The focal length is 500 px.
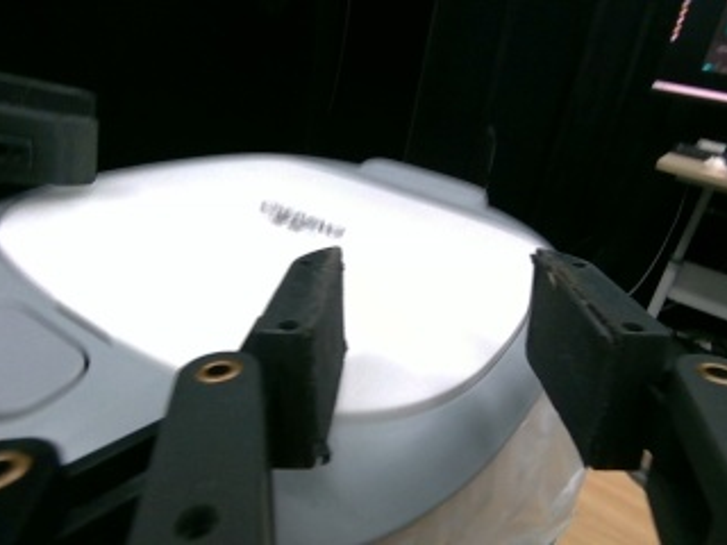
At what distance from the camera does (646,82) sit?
1686 mm

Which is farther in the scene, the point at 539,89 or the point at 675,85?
the point at 539,89

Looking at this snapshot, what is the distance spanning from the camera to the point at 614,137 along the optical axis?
1.804m

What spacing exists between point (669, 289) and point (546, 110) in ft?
2.525

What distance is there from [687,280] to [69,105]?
1.830 m

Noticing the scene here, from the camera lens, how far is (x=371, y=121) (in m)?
1.479

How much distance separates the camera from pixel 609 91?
1.788 metres

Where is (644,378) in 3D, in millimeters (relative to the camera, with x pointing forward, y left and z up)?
(71, -42, -16)

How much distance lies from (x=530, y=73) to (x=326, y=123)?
67.6 centimetres

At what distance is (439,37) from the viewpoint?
1333 millimetres

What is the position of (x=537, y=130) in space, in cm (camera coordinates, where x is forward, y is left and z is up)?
(178.1, -64.5, 52.5)

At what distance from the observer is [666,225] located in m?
1.721

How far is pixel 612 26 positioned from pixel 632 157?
0.483 metres

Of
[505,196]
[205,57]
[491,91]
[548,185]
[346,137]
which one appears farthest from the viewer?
[548,185]

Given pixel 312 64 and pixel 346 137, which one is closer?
pixel 312 64

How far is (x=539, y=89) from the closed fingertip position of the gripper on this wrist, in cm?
176.5

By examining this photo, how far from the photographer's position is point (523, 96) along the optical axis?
5.168 ft

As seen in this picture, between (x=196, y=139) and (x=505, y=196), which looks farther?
(x=505, y=196)

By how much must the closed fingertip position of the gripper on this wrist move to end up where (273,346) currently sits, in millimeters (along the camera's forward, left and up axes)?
(-39, 29, -4)

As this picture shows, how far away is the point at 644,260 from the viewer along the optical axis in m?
1.795

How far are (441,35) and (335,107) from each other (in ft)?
1.259

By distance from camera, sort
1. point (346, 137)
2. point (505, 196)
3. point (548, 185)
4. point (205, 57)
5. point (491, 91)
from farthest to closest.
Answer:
1. point (548, 185)
2. point (505, 196)
3. point (346, 137)
4. point (491, 91)
5. point (205, 57)

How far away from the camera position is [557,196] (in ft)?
6.628

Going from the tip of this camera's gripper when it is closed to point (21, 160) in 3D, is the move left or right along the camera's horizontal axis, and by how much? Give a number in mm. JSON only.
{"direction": "left", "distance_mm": 132}

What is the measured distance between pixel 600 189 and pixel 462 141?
0.768 meters

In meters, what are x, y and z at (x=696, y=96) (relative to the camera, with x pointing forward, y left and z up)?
(1.429, -1.016, 0.538)

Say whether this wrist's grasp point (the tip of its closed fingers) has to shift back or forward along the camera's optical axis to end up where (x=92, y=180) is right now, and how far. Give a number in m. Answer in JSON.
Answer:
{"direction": "forward", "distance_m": 0.083}
